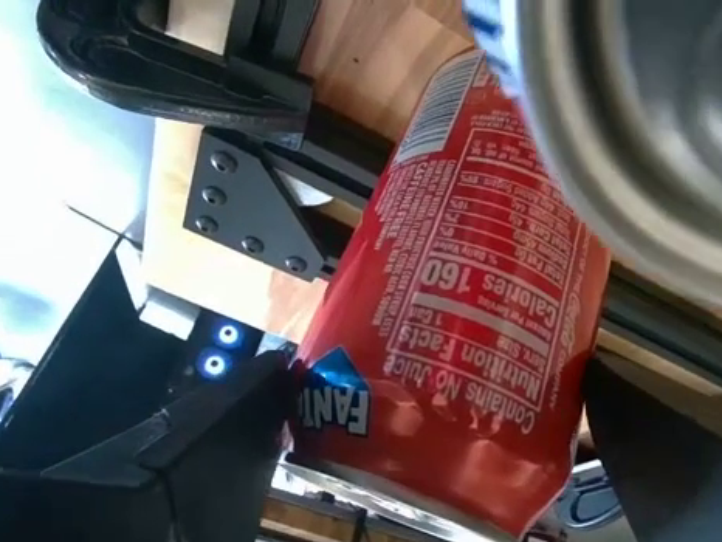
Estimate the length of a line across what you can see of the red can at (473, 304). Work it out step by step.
Physical size ≈ 5.7 cm
Edges: (348, 245), (586, 358)
Apparent size = sqrt((586 - 348)^2 + (358 - 245)^2) = 263 px
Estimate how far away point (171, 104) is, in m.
0.14
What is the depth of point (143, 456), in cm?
6.2
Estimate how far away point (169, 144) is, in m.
0.20
